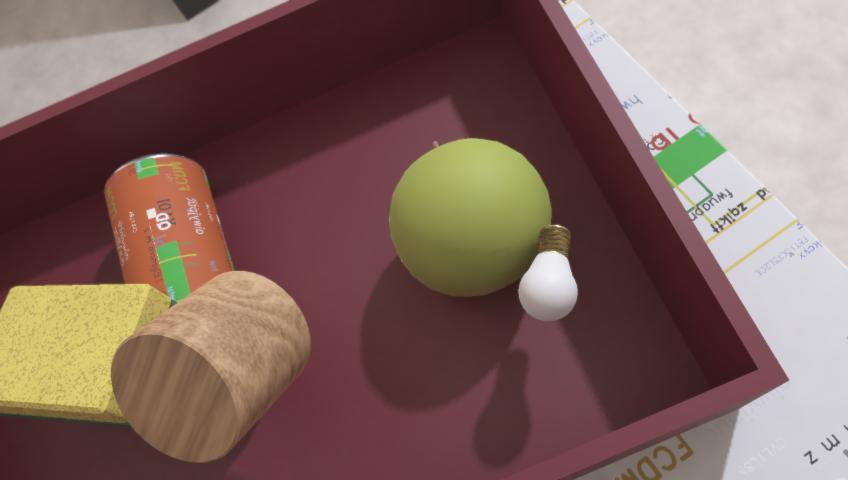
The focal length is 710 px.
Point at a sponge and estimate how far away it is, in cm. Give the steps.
Location: (69, 348)
Edges: (89, 285), (89, 422)
Apparent size = 422 - 285 = 137 px
Actual size ≈ 6.2 cm
Depth = focal length * actual size / apparent size = 710 * 6.2 / 137 = 32.1 cm
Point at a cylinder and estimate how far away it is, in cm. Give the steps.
Location: (210, 365)
Edges: (138, 433), (282, 289)
Apparent size = sqrt((282 - 138)^2 + (433 - 289)^2) = 204 px
Actual size ≈ 7.7 cm
Depth = focal length * actual size / apparent size = 710 * 7.7 / 204 = 26.8 cm
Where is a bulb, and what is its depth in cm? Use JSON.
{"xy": [549, 277], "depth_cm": 29.2}
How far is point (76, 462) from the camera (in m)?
0.370
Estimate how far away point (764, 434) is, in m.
0.323
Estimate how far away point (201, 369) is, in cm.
25.2
